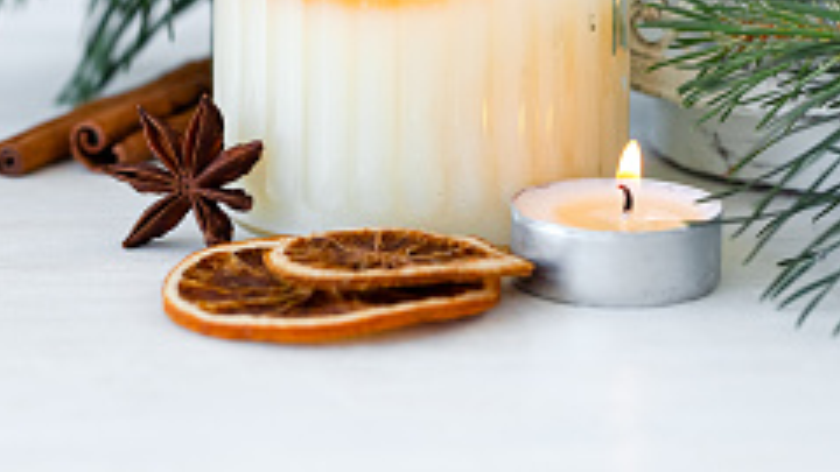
<question>What's the depth to the white wax candle at <418, 85>? Measure in cm. Number only.</question>
<answer>75.9</answer>
<question>What's the depth to the cinnamon stick at <99, 120>? Measure in cm. Number only.</question>
<answer>82.8</answer>
<question>What's the depth to the dried orange slice at <302, 309>? Measure in cm. Number only.</question>
<answer>72.5</answer>
<question>What's the depth to the tealight candle at <617, 239>? Measure in cm. Number only.</question>
<answer>73.6</answer>
<question>Please, the length of the dried orange slice at <302, 309>? Measure in cm. Number only.</question>
<answer>5.9</answer>
